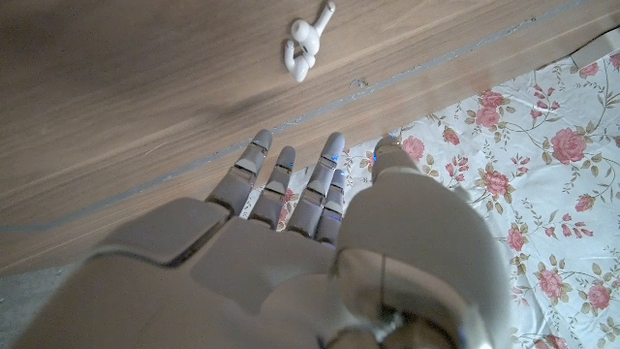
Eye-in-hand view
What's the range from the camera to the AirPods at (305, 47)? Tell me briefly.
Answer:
I'd say 163mm.
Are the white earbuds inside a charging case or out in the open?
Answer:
Out in the open
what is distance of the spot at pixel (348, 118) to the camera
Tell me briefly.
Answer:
It's roughly 353mm from the lens.
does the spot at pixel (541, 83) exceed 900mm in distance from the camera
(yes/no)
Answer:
No.
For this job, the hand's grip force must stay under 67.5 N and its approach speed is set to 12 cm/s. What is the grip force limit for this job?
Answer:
67.5 N
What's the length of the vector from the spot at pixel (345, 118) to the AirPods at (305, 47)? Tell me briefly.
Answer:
roughly 194mm
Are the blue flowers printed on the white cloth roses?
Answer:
The flowers do look like roses, but they are pinkish red rather than blue.
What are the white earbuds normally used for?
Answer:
They are used for listening to audio such as music or calls.
